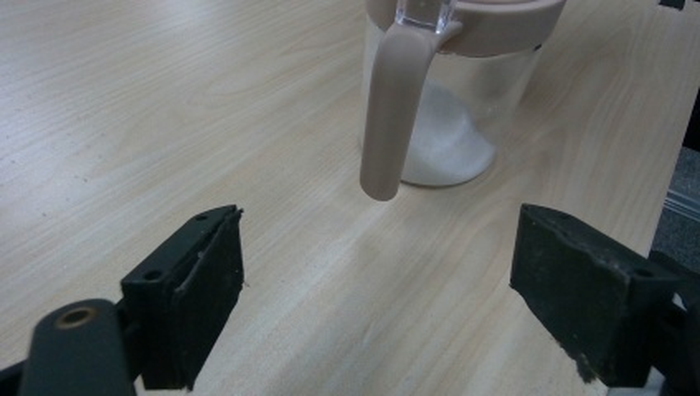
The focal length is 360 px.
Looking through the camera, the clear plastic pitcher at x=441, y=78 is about 0.145 m away.
